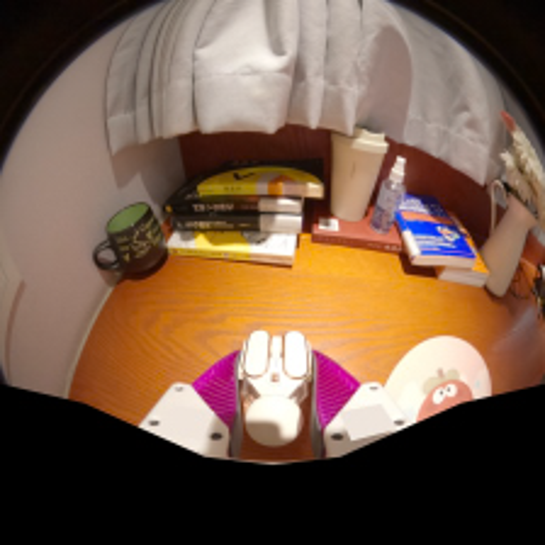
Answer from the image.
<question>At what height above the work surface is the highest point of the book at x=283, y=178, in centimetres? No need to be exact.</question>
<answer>10</answer>
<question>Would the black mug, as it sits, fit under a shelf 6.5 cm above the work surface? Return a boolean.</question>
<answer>False</answer>
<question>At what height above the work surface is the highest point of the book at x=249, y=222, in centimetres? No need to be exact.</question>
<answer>6</answer>
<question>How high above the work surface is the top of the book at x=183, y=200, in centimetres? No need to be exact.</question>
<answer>8</answer>
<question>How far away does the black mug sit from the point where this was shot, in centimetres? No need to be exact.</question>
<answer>26</answer>
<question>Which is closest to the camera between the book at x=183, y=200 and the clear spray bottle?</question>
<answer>clear spray bottle</answer>
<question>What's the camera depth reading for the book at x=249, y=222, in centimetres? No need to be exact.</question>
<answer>31</answer>
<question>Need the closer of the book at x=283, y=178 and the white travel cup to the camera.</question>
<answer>white travel cup</answer>
